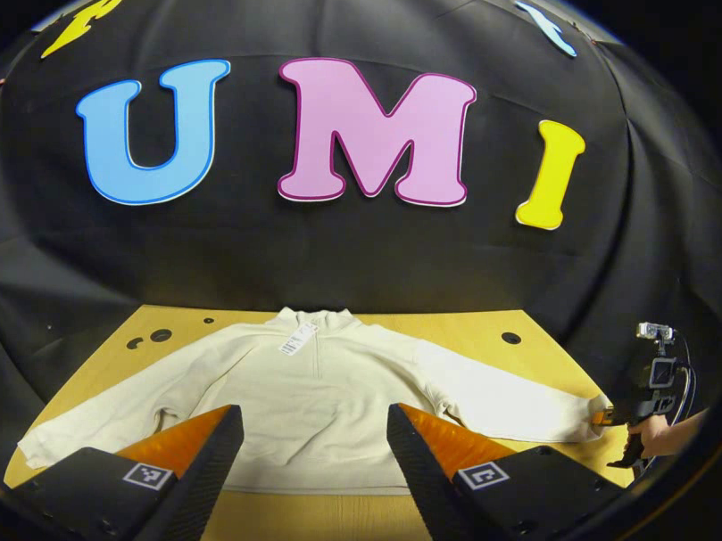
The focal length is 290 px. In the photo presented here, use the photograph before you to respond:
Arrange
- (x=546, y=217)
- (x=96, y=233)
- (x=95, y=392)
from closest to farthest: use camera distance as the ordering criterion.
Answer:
(x=95, y=392), (x=96, y=233), (x=546, y=217)

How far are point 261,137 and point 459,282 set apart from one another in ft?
1.772

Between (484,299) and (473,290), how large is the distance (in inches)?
2.02

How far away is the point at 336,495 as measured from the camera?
242mm

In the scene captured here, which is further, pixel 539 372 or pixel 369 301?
pixel 369 301

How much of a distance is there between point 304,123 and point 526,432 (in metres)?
0.652

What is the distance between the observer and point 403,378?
47.4cm

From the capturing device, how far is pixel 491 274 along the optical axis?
2.130 feet

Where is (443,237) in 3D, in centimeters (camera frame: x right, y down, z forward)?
(17.6, -7.9, 58.1)

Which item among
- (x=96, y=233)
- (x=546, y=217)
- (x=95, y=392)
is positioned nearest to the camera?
(x=95, y=392)

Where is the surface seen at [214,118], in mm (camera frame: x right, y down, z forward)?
(-235, -306, 379)

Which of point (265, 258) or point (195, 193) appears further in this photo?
point (265, 258)

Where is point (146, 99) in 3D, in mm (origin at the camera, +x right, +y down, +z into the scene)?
(-368, -374, 320)

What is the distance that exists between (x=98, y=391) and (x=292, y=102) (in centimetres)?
69.6

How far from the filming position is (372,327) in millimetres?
617

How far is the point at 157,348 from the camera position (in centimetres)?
46.3

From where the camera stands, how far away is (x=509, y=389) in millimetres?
403

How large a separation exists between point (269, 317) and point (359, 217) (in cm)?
33.7

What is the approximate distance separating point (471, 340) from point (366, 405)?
0.994 ft

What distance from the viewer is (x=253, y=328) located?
1.898 ft

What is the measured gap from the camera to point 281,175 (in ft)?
1.525

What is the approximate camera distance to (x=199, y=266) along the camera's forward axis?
55.4cm

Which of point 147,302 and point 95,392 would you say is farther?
point 147,302
